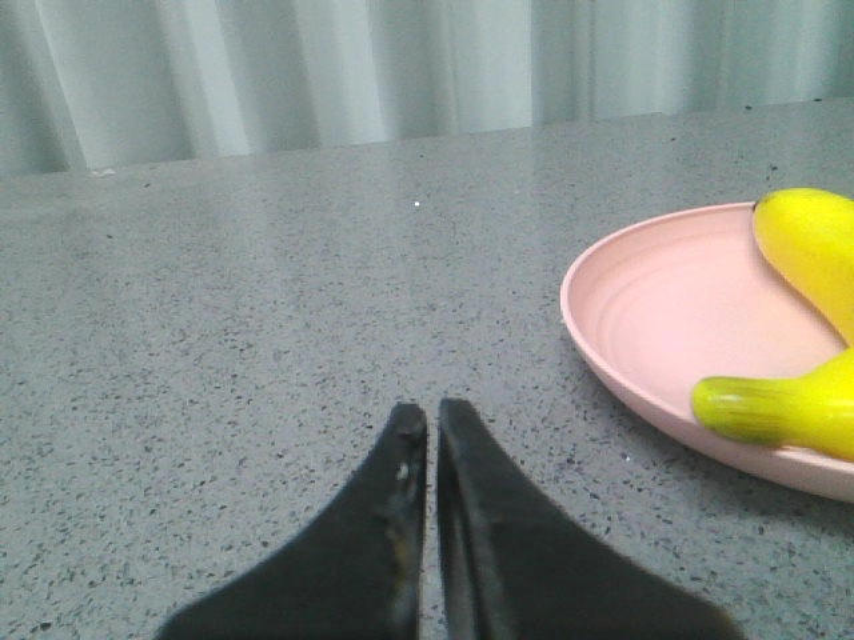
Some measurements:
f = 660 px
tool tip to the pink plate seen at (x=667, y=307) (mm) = 212
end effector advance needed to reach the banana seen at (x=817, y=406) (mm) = 52
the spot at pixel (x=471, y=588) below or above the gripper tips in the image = below
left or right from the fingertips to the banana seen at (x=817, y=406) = right
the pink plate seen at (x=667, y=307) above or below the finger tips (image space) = above
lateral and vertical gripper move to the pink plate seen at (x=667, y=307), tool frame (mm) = 111 to the right / 38 down
